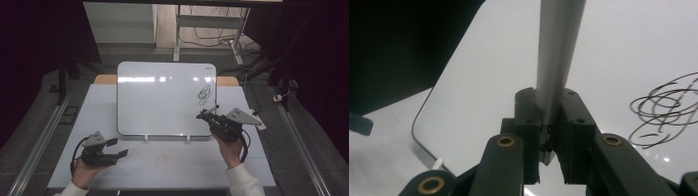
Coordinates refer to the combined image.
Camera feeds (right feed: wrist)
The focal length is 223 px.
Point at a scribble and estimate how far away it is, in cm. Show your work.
Position in the image: (675, 104)
Opposite edges: (662, 85), (683, 130)
Apparent span = sqrt((683 - 662)**2 + (130 - 85)**2) = 50 px
True span ~ 4.3 cm
Depth = focal length * true span / apparent span = 223 * 4.3 / 50 = 19.2 cm
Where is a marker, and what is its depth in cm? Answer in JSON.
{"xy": [561, 37], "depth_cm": 6.7}
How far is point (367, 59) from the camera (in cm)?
52.0
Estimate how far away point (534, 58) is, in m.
0.30
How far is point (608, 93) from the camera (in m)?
0.23
